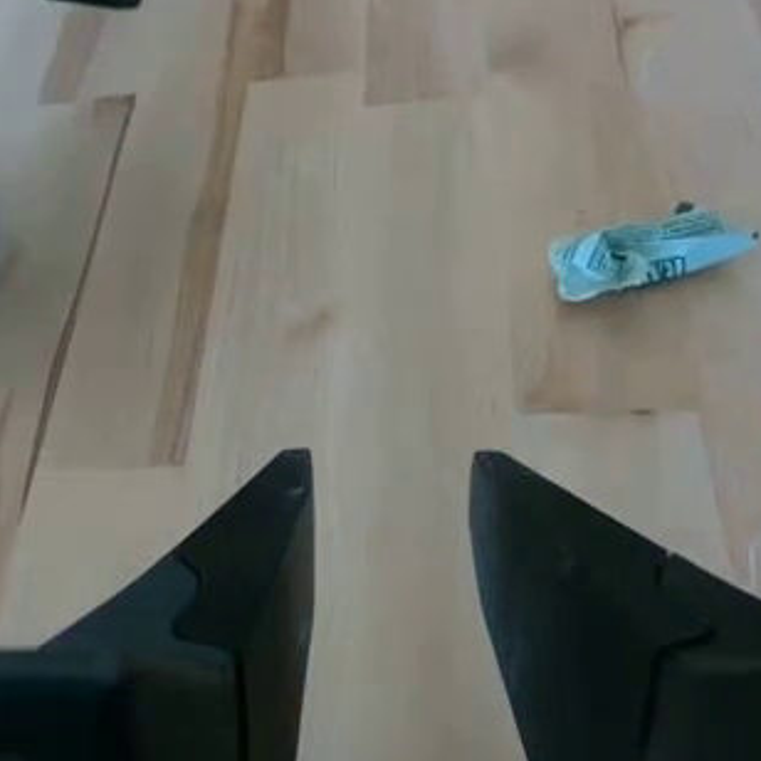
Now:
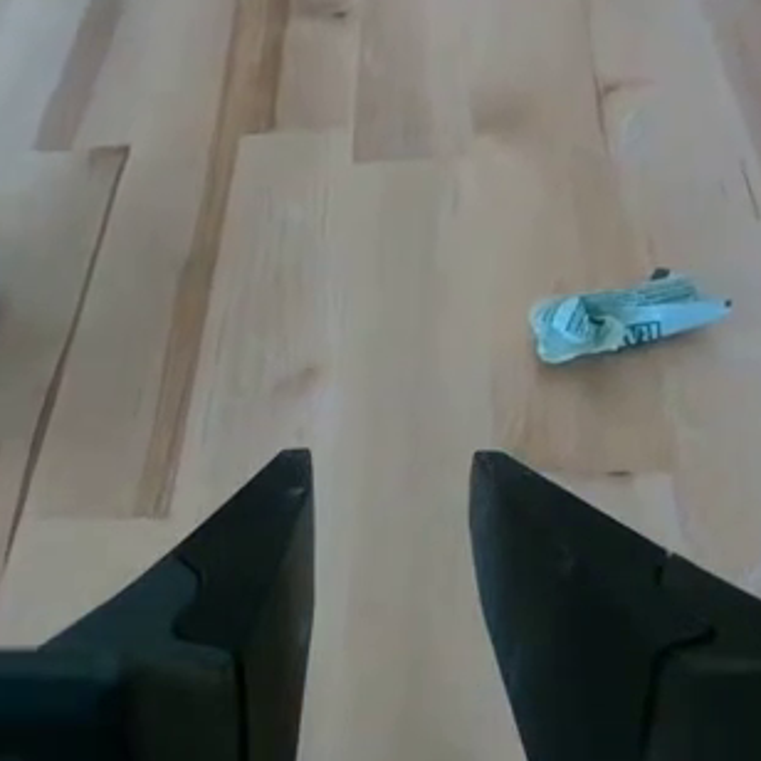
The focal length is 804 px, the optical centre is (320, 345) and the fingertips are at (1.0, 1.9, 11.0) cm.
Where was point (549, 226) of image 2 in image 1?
[568, 162]
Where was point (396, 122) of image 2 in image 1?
[408, 63]
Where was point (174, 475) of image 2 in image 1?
[189, 423]
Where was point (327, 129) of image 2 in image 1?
[337, 73]
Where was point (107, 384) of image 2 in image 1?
[119, 332]
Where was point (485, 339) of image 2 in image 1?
[502, 280]
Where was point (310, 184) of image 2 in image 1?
[320, 128]
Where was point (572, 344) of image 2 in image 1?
[594, 282]
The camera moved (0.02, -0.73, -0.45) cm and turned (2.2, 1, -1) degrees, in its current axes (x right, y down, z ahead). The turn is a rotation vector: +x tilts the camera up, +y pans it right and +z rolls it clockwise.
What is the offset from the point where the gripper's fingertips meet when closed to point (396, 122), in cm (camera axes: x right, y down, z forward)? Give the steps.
Same point in image 1: (408, 63)
Lens distortion: small
Without the rotation = (408, 63) rotated by (-2.2, -1, 1) degrees = (397, 99)
Parallax in y = 99 − 122 = -23 px
Pixels from centre = 99 − 345 = -246 px
Depth = (focal length × move down − pixels from centre × move ahead) / parallax = (804 × (-0.73) − (-246) × (-0.45)) / (-23) = (-586.92 − 110.7) / (-23) = -697.62 / (-23) = 30.3 cm
Right of the camera = (x − centre x) × depth / focal length = (396 − 320) × 30.3 / 804 = 2.9 cm
Down from the camera = (y − centre y) × depth / focal length = (122 − 345) × 30.3 / 804 = -8.4 cm
Offset = (right, down, depth) − fingertips = (2.9, -8.4, 30.3) − (1.0, 1.9, 11.0) = (1.9, -10.3, 19.3) cm
Would closing now pinch that exact spot? no
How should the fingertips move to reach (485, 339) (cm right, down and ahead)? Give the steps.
Same point in image 1: (502, 280)
Lens distortion: small
Without the rotation = (502, 280) rotated by (-2.2, -1, 1) degrees = (488, 314)
Parallax in y = 314 − 339 = -25 px
Pixels from centre = 314 − 345 = -31 px
Depth = (focal length × move down − pixels from centre × move ahead) / parallax = (804 × (-0.73) − (-31) × (-0.45)) / (-25) = (-586.92 − 13.95) / (-25) = -600.87 / (-25) = 24.0 cm
Right of the camera = (x − centre x) × depth / focal length = (485 − 320) × 24.0 / 804 = 4.9 cm
Down from the camera = (y − centre y) × depth / focal length = (339 − 345) × 24.0 / 804 = -0.2 cm
Offset = (right, down, depth) − fingertips = (4.9, -0.2, 24.0) − (1.0, 1.9, 11.0) = (3.9, -2.1, 13.0) cm
Would closing now pinch that exact spot? no
